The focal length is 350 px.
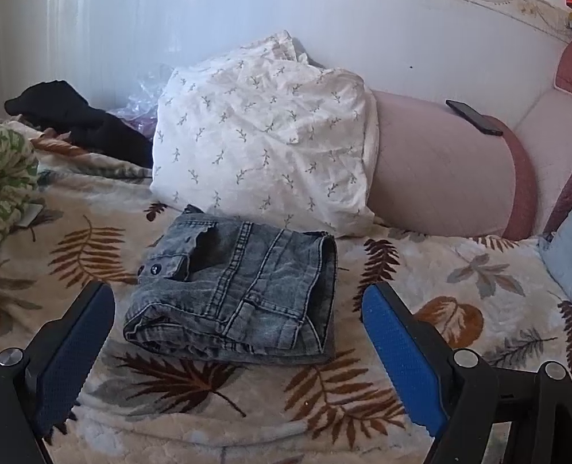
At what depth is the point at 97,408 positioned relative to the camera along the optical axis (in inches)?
10.39

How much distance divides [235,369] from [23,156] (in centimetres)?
44.6

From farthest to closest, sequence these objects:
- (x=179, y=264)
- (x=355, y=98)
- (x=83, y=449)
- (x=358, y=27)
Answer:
(x=358, y=27) > (x=355, y=98) > (x=179, y=264) > (x=83, y=449)

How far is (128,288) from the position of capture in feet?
1.33

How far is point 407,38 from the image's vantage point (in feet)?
2.48

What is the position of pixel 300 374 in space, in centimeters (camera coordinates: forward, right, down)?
(35.6, 1.9, 15.3)

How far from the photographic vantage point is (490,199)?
64.7cm

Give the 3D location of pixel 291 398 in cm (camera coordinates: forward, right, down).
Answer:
(33.0, 1.0, 16.9)

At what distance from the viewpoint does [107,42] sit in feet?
2.59

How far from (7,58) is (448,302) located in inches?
54.59

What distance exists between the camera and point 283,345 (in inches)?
12.55

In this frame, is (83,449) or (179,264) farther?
(179,264)

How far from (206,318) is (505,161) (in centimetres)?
68.2

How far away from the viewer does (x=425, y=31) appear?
74.1cm

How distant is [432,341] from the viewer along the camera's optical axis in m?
0.10

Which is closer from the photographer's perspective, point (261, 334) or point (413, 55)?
point (261, 334)

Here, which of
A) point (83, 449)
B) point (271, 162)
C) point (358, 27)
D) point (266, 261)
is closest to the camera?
point (83, 449)

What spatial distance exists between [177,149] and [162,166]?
0.122 ft

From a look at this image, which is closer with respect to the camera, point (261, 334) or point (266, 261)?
point (261, 334)

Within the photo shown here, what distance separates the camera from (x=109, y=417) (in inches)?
10.20

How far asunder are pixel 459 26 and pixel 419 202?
50.9 centimetres

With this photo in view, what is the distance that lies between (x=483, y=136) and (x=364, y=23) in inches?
15.55

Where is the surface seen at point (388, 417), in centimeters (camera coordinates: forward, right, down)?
(31.5, 10.9, 19.0)
